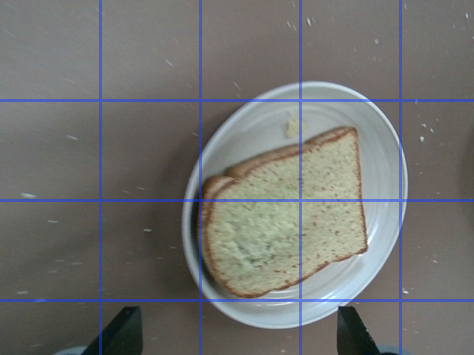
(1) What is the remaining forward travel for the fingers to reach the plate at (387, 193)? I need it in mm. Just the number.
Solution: 137
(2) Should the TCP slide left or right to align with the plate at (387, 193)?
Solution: right
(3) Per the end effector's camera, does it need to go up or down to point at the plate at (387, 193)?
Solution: up
